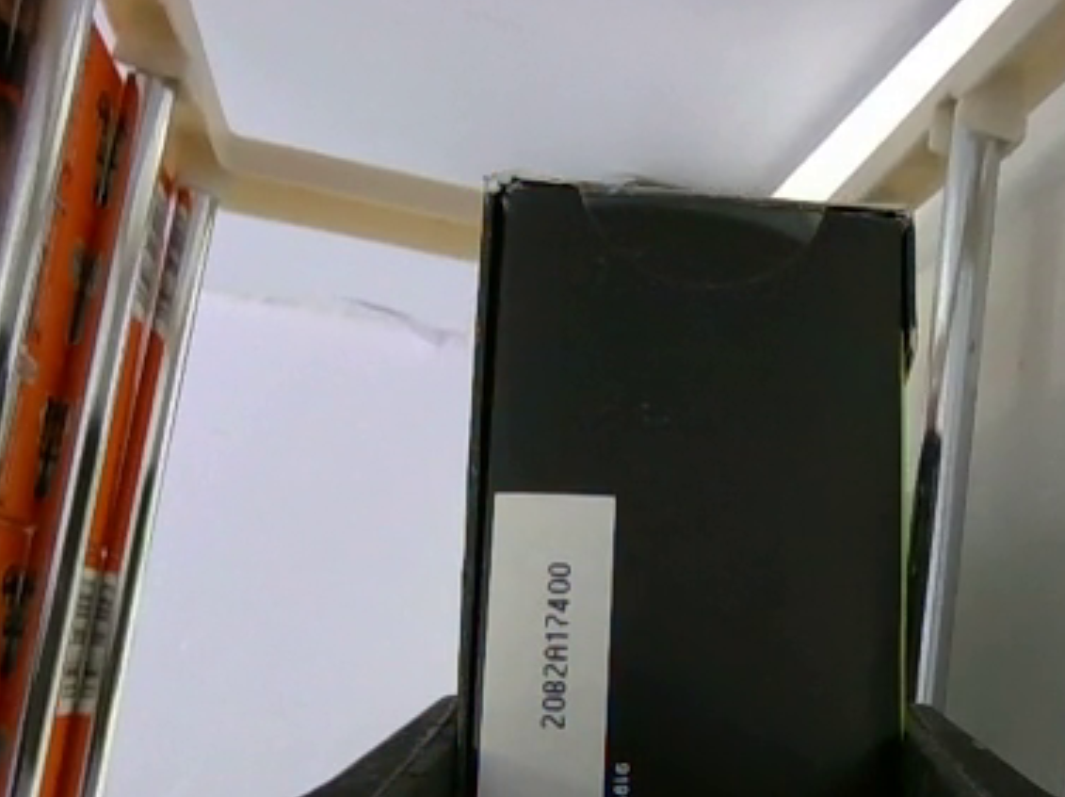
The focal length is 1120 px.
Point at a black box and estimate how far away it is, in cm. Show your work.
Position in the image: (685, 572)
Edges: (467, 584), (900, 588)
Span in the image = √((900 - 467)² + (588 - 584)²) = 433 px
Physical span ≈ 4.9 cm
Depth = focal length · physical span / span in the image = 1120 · 4.9 / 433 = 12.7 cm
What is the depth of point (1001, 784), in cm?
10.8
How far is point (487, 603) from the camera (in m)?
0.125
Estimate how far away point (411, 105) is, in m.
0.418
